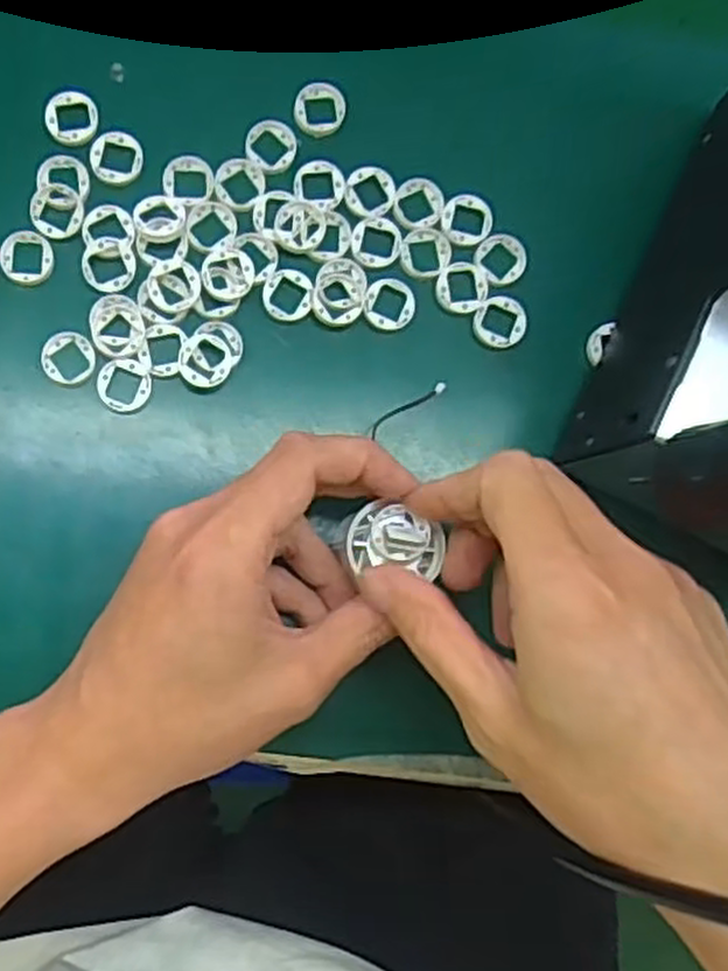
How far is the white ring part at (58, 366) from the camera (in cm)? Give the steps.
Endpoints: (40, 358), (96, 358)
Real span ≈ 2.3 cm
Span in the image = 96 − 40 = 56 px
Focal length ≈ 860 px
Distance from the camera = focal length × real span / span in the image = 860 × 2.3 / 56 = 35.3 cm
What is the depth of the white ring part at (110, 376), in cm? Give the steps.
Endpoints: (96, 386), (152, 386)
Real span ≈ 2.3 cm
Span in the image = 152 − 96 = 56 px
Distance from the camera = focal length × real span / span in the image = 860 × 2.3 / 56 = 35.3 cm
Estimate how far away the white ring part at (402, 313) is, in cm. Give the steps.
Endpoints: (390, 277), (390, 332)
Real span ≈ 2.3 cm
Span in the image = 332 − 277 = 55 px
Distance from the camera = focal length × real span / span in the image = 860 × 2.3 / 55 = 36.0 cm
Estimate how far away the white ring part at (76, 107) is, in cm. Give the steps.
Endpoints: (71, 90), (71, 146)
Real span ≈ 2.4 cm
Span in the image = 146 − 90 = 56 px
Distance from the camera = focal length × real span / span in the image = 860 × 2.4 / 56 = 36.9 cm
